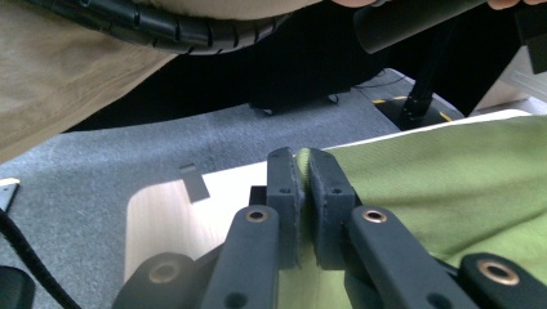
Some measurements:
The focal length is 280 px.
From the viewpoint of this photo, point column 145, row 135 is 145.0 cm away.
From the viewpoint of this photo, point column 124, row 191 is 118.2 cm away.
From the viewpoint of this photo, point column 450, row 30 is 121.4 cm away.
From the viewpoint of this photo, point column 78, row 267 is 93.8 cm away.
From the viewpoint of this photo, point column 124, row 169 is 127.8 cm away.
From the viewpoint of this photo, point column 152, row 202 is 29.9 cm away.
